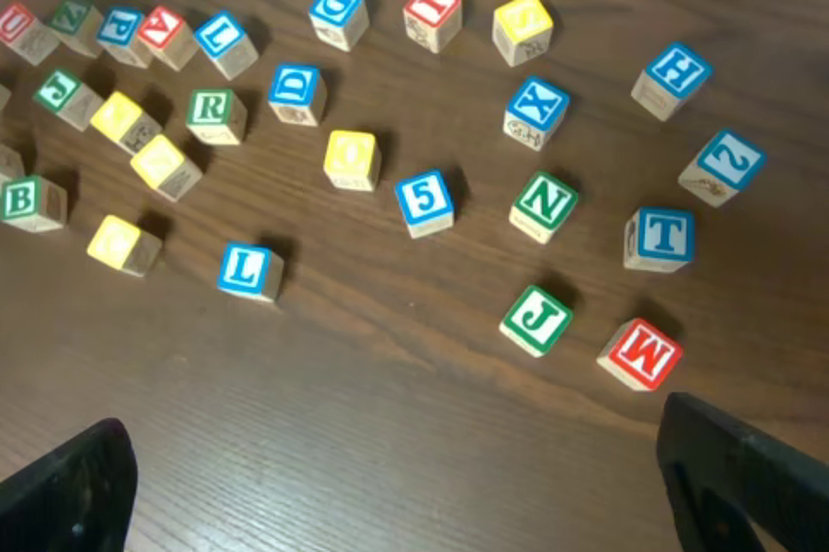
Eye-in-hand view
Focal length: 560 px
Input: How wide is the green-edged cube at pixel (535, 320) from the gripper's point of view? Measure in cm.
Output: 3.0 cm
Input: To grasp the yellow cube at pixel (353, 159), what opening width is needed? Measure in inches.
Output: 1.4 in
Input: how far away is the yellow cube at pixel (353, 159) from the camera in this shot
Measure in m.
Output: 0.365 m
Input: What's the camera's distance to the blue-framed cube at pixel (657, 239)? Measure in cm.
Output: 32.3 cm
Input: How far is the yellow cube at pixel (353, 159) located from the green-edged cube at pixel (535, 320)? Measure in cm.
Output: 15.3 cm
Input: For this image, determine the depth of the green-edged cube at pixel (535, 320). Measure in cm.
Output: 32.3 cm
